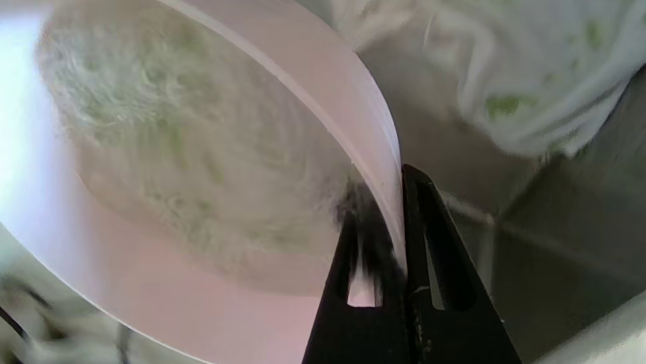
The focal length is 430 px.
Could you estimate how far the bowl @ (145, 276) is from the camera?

Roughly 16.2 centimetres.

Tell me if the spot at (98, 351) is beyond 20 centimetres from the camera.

Yes

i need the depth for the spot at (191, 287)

About 16.6 centimetres from the camera.

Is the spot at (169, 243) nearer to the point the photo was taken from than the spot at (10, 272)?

Yes

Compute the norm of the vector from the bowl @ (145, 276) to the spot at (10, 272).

It comes to 42.1 centimetres.

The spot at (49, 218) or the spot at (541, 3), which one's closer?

Going with the spot at (49, 218).

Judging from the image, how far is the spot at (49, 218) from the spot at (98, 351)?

~42.0 centimetres

